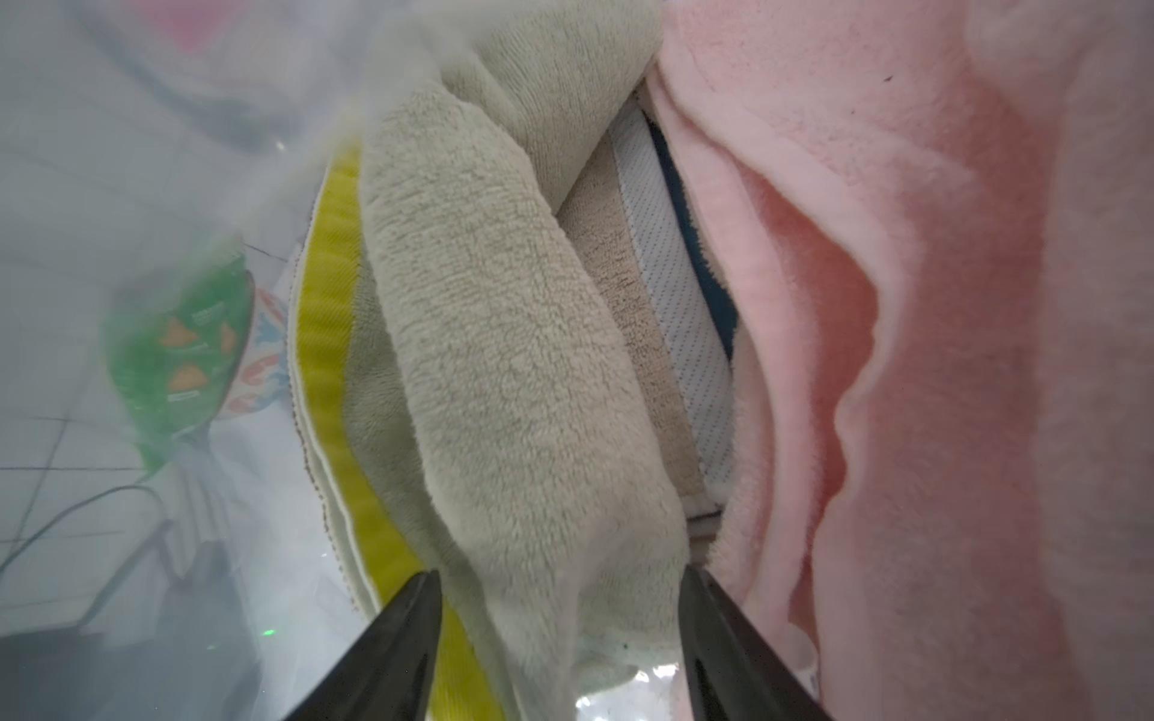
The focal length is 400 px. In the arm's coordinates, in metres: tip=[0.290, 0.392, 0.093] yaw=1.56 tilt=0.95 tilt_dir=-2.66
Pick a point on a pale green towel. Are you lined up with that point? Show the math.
Pale green towel: pixel (511, 375)
Where the gripper would land if lowered vertically: (568, 590)
Error right in the picture ≈ -0.005 m
Error up in the picture ≈ 0.046 m
Picture right, in the arm's axes = (cos(yaw), sin(yaw)) = (cos(1.56), sin(1.56)) = (0.011, 1.000)
Picture up, in the arm's axes = (-sin(yaw), cos(yaw)) = (-1.000, 0.011)
Move = error right · picture right + error up · picture up = -0.005 · (0.011, 1.000) + 0.046 · (-1.000, 0.011) = (-0.046, -0.004) m
New position = tip + move = (0.290, 0.392) + (-0.046, -0.004) = (0.244, 0.388) m
Distance to move = √((-0.046)² + (-0.004)²) = 0.046 m
Lined up (within 0.02 m)? 0.046 ≥ 0.02, so no
